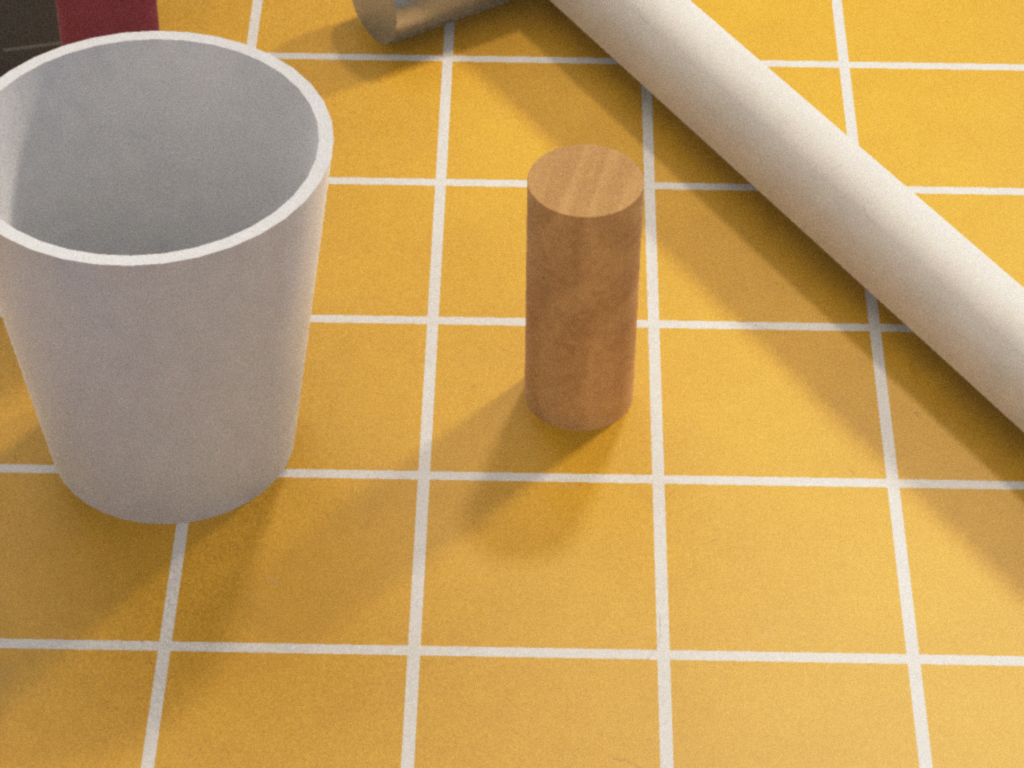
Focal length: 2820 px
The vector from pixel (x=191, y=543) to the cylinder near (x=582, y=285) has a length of 10.3 cm.
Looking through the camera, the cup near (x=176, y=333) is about 57.5 cm away.
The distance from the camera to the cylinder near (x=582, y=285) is 61.7 cm.
